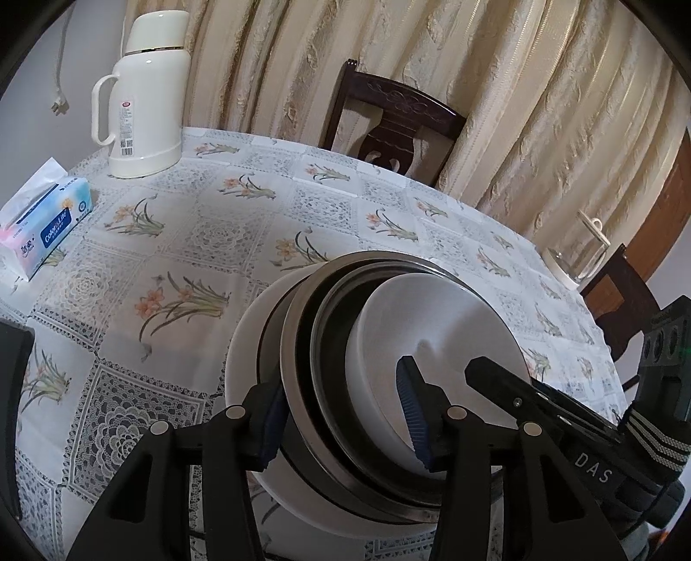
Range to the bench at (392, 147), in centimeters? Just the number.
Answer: 68.3
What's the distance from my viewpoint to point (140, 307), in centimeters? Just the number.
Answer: 16.2
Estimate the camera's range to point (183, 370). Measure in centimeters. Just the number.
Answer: 14.8
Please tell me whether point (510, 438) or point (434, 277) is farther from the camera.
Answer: point (434, 277)
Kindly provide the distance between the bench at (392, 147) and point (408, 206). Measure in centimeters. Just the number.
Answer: 37.0
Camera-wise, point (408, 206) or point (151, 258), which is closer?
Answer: point (151, 258)
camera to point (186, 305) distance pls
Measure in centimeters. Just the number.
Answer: 18.0
